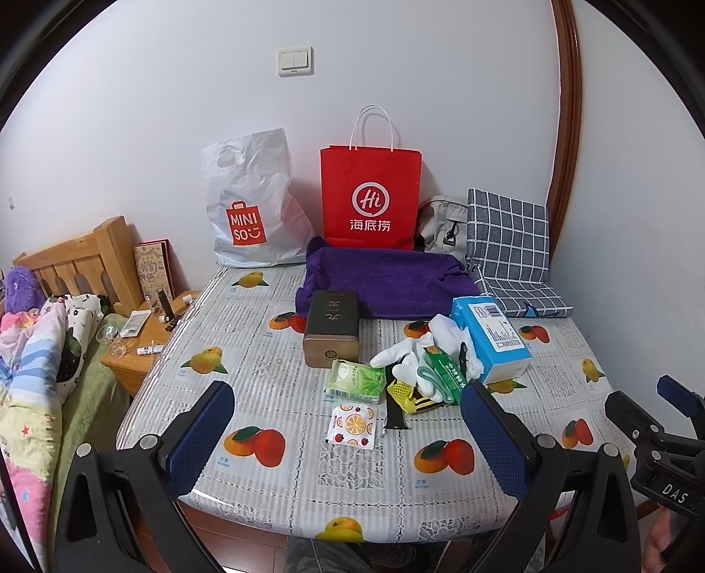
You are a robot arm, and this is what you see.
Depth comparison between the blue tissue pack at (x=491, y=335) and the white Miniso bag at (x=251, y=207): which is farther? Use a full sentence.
In terms of distance to the camera, between the blue tissue pack at (x=491, y=335) and the white Miniso bag at (x=251, y=207) the larger belongs to the white Miniso bag.

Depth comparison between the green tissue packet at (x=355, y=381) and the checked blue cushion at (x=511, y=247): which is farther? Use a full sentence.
In terms of distance to the camera, between the green tissue packet at (x=355, y=381) and the checked blue cushion at (x=511, y=247) the larger belongs to the checked blue cushion.

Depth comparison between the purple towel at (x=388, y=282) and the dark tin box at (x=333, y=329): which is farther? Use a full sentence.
In terms of distance to the camera, between the purple towel at (x=388, y=282) and the dark tin box at (x=333, y=329) the larger belongs to the purple towel.

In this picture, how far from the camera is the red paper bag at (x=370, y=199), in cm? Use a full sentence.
The range from the camera to the red paper bag at (x=370, y=199) is 59 centimeters.

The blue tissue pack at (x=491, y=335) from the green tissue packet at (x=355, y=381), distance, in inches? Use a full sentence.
Measured point to point, the blue tissue pack at (x=491, y=335) and the green tissue packet at (x=355, y=381) are 9 inches apart.

